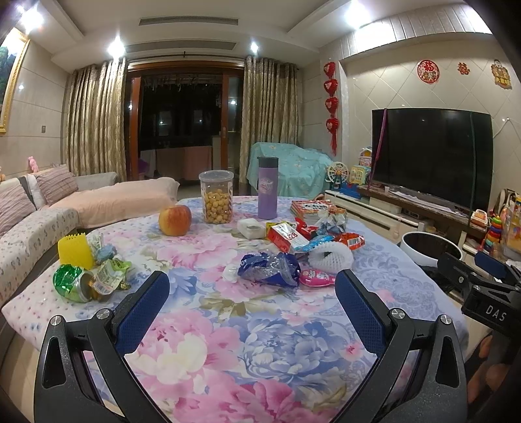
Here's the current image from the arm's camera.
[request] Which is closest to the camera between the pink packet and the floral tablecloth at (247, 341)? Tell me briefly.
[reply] I'd say the floral tablecloth.
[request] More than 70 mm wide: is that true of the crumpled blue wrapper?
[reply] No.
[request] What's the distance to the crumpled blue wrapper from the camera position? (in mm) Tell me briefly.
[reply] Around 311 mm.
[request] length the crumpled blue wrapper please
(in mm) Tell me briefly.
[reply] Probably 104 mm.
